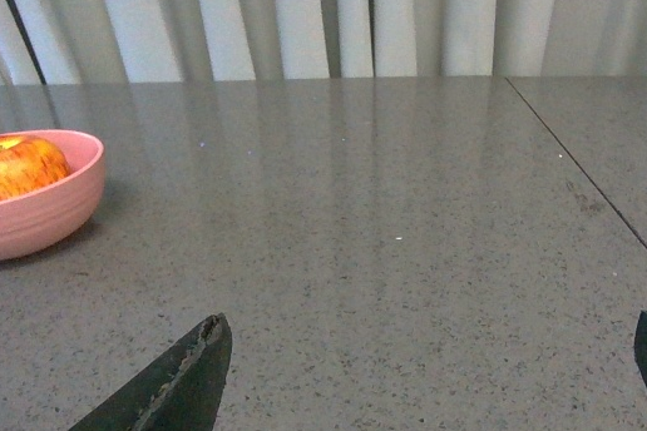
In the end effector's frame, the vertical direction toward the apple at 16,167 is down.
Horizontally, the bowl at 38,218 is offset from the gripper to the left.
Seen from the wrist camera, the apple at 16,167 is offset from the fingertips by 24 centimetres left.
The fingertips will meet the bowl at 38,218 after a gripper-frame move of 21 centimetres left, 8 centimetres down and 18 centimetres forward.
